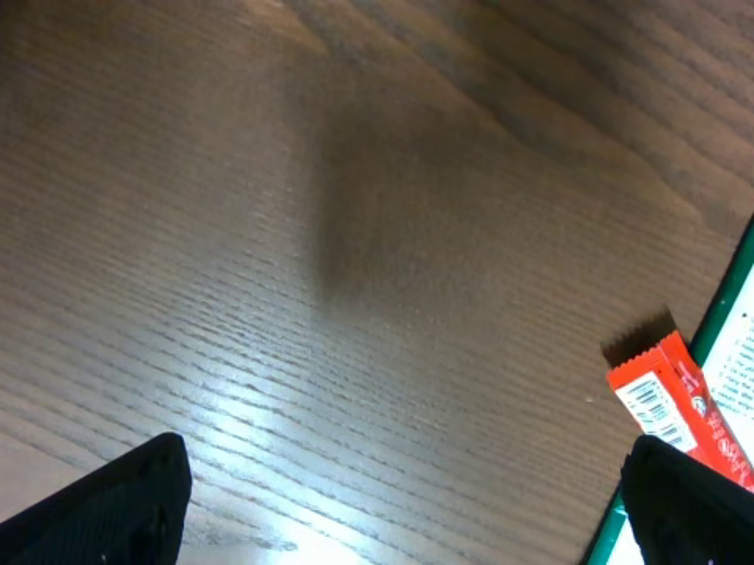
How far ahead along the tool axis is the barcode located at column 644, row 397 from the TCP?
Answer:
~8.3 cm.
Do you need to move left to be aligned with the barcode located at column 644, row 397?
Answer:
No.
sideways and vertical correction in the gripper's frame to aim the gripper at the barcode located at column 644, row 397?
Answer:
9.2 cm right and 5.1 cm down.
